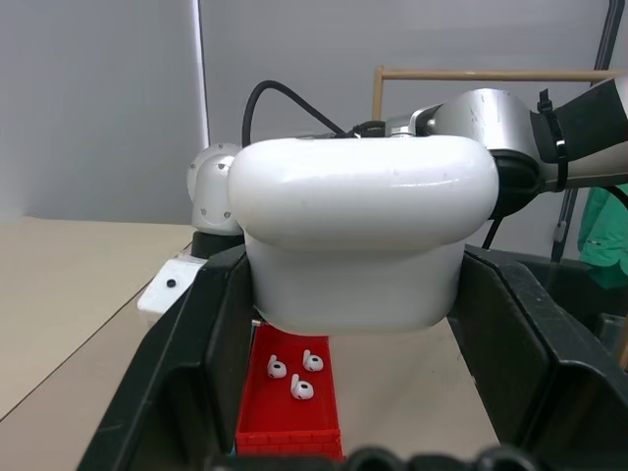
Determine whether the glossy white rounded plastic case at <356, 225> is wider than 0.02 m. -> yes
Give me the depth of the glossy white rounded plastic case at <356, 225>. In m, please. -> 0.073 m
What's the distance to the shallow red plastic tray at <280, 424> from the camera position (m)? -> 0.276 m
